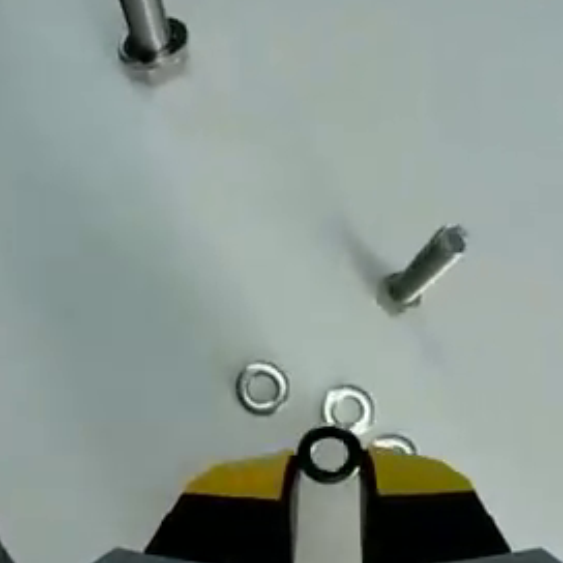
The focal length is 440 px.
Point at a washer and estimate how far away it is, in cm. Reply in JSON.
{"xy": [261, 406], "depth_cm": 15.1}
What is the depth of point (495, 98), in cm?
20.6
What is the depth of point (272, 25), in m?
0.212
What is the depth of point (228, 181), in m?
0.180
